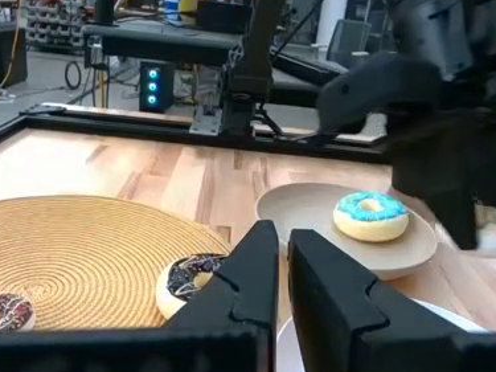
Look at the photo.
**Question:** How far are the pincers' tips from the small blue donut seen at x=348, y=207 in cm? Roughly is fine. Spell it out.
**Answer:** forty-two centimetres

**Question:** Estimate the distance from the fingertips to the white plate seen at x=287, y=346. In cm, please. Roughly is fine. Spell it out.
**Answer:** twenty-four centimetres

